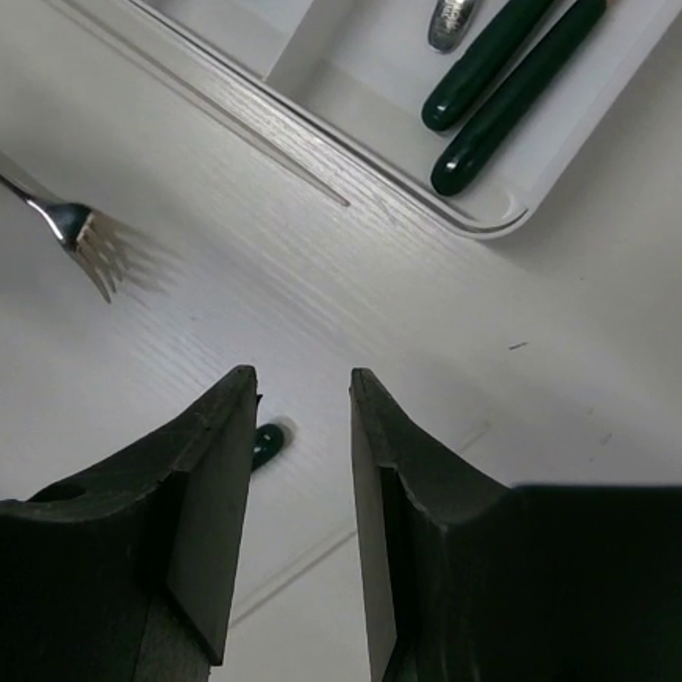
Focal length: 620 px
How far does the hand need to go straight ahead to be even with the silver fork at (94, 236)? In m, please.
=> 0.131 meters
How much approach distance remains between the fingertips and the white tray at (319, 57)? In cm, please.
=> 14.7 centimeters
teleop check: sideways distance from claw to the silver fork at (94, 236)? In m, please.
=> Left: 0.106 meters
